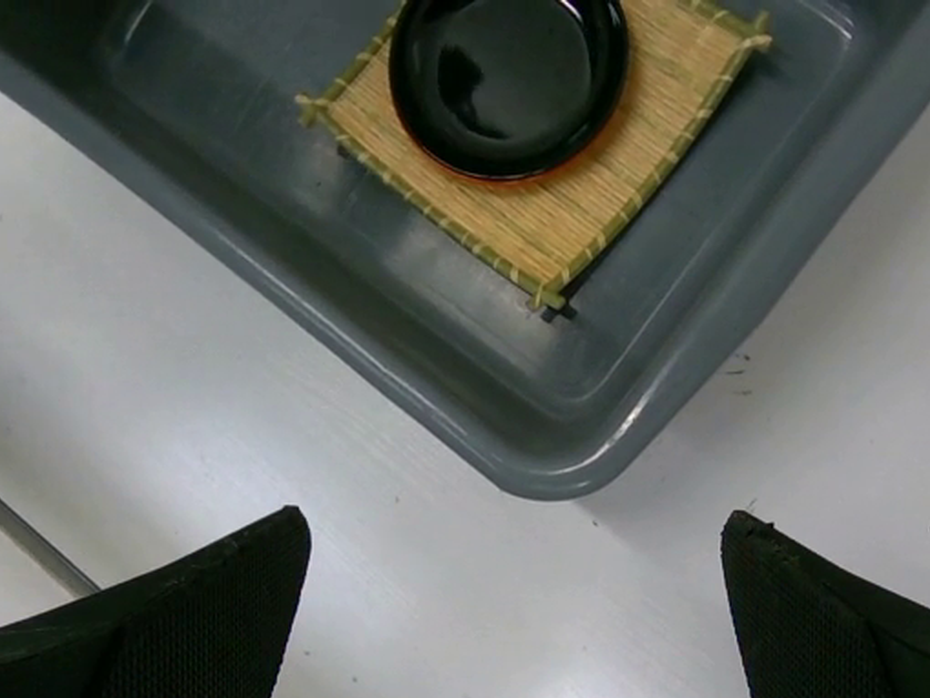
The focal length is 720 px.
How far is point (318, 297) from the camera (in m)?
0.347
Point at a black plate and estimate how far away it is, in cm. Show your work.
Location: (507, 86)
Opposite edges: (392, 90), (620, 90)
Apparent span = 620 − 392 = 228 px
Actual span ≈ 14.4 cm
Depth = focal length × actual span / apparent span = 720 × 14.4 / 228 = 45.5 cm
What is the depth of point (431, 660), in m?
0.487
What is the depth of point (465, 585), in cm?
48.3
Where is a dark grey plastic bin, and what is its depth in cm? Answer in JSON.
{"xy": [174, 92], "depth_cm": 50.4}
